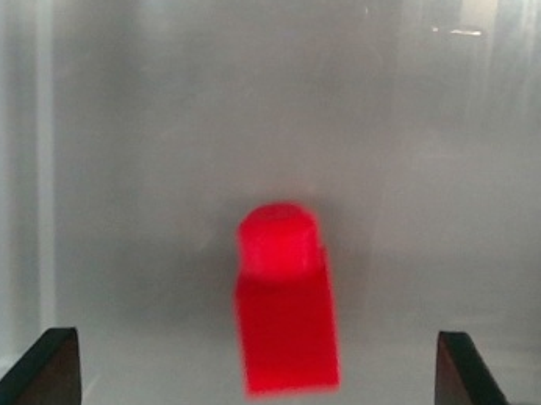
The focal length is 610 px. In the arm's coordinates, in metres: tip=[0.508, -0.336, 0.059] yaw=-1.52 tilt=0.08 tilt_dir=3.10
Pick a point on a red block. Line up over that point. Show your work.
Red block: at (288, 304)
Spot straight below the gripper: (262, 331)
Gap right in the picture ≈ 0.007 m
Gap up in the picture ≈ 0.008 m
Picture right, in the arm's axes = (cos(yaw), sin(yaw)) = (cos(-1.52), sin(-1.52)) = (0.051, -0.999)
Picture up, in the arm's axes = (-sin(yaw), cos(yaw)) = (0.999, 0.051)
Move = gap right × picture right + gap up × picture up = 0.007 × (0.051, -0.999) + 0.008 × (0.999, 0.051) = (0.008, -0.007) m
New position = tip + move = (0.508, -0.336) + (0.008, -0.007) = (0.516, -0.343) m
Length of the move = √(0.008² + (-0.007)²) = 0.011 m
Lined up already (within 0.02 m)? 0.011 < 0.02, so yes
